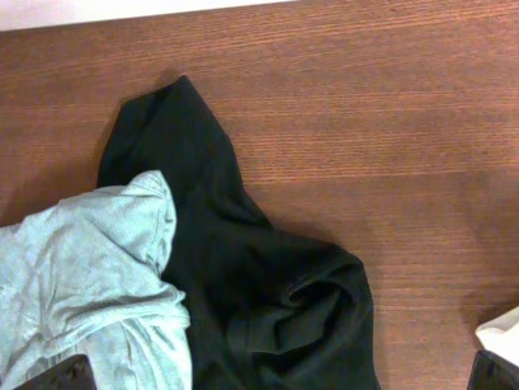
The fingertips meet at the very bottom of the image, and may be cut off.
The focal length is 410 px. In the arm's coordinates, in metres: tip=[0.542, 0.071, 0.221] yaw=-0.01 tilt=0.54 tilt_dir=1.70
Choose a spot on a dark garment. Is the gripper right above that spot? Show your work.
Dark garment: at (274, 285)
Where the gripper would land: (306, 301)
Error right in the picture ≈ -0.023 m
Error up in the picture ≈ 0.010 m
Picture right, in the arm's axes = (cos(yaw), sin(yaw)) = (cos(-0.01), sin(-0.01)) = (1.000, -0.010)
Picture up, in the arm's axes = (-sin(yaw), cos(yaw)) = (0.010, 1.000)
Move = error right * picture right + error up * picture up = -0.023 * (1.000, -0.010) + 0.010 * (0.010, 1.000) = (-0.023, 0.010) m
Goal = tip + move = (0.542, 0.071) + (-0.023, 0.010) = (0.519, 0.081) m
Length of the move = sqrt((-0.023)^2 + 0.010^2) = 0.025 m
Lined up (within 0.02 m)? 0.025 >= 0.02, so no
